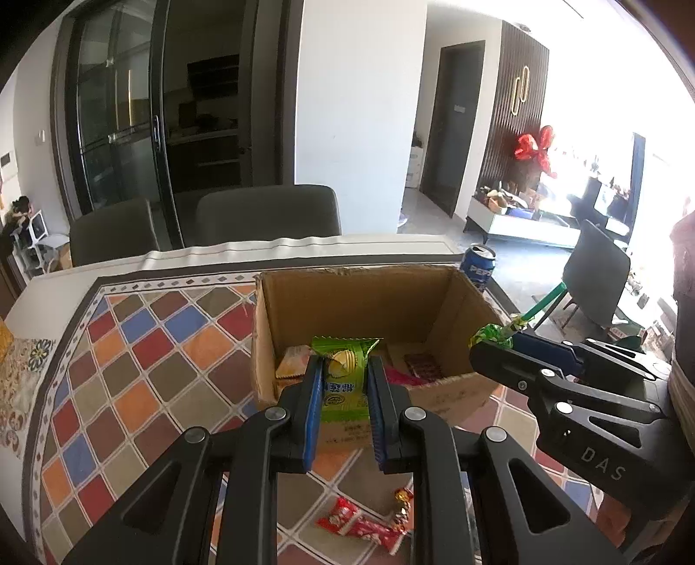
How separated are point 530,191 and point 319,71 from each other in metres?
2.283

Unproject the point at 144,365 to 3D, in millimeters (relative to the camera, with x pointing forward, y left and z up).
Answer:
(319, 309, -108)

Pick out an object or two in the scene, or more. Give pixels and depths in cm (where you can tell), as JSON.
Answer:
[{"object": "small wrapped candy", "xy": [402, 509], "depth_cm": 20.3}, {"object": "green snack packet", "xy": [345, 373], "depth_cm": 11.2}, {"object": "red snack packet", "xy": [360, 527]}, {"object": "open cardboard box", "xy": [460, 300], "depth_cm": 29.8}]

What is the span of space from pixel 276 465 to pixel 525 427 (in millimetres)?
382

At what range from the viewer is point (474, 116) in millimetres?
2075

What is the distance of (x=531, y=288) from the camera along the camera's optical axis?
1.827m

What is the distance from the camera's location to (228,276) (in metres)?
0.499

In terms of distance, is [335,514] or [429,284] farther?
[429,284]

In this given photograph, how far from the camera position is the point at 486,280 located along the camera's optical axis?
43.7cm

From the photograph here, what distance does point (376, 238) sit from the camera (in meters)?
0.656

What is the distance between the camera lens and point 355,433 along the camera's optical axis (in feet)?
0.725

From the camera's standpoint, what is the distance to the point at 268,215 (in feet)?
2.024

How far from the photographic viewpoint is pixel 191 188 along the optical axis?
2.756m

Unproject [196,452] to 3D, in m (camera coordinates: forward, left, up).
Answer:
(0.060, 0.044, -0.046)

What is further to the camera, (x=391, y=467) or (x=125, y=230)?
(x=125, y=230)

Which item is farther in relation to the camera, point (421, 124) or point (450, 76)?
point (421, 124)

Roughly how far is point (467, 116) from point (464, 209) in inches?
44.03

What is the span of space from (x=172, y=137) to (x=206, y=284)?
325.0 cm
